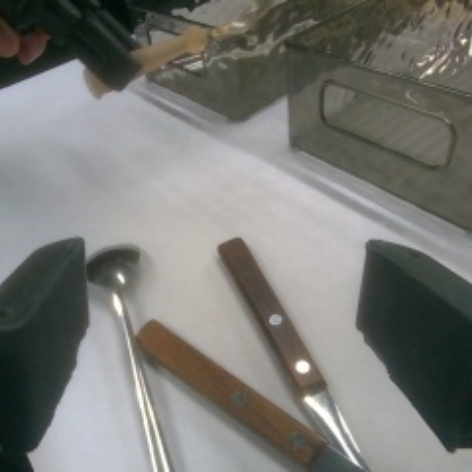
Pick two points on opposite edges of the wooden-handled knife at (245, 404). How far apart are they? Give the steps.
Physical size: about 1.3 cm
Edges: (236, 418), (254, 392)
Size in pixels = sqrt((254 - 236)^2 + (418 - 392)^2) = 32 px
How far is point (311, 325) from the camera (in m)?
0.211
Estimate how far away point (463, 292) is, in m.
0.076
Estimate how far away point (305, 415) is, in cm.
18.0
